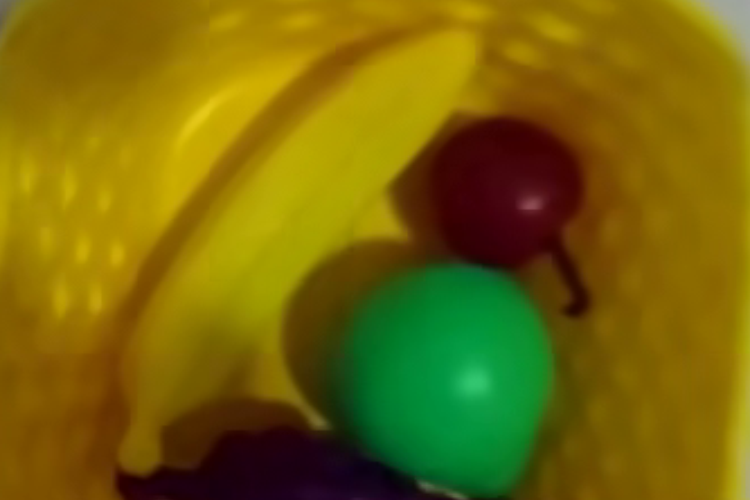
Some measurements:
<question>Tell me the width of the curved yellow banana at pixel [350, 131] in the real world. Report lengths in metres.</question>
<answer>About 0.04 metres, judging by the image.</answer>
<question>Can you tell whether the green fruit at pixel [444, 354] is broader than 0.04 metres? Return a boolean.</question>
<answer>true</answer>
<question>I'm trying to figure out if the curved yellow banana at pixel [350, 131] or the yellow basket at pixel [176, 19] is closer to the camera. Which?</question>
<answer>The yellow basket, I think.</answer>
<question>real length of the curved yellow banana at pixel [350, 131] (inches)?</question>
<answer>6 inches or so.</answer>
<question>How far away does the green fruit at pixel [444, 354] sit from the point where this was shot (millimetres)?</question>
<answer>It's about 241 millimetres away.</answer>
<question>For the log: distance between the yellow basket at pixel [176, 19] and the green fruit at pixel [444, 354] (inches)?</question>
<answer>Roughly 5 inches in a straight line.</answer>
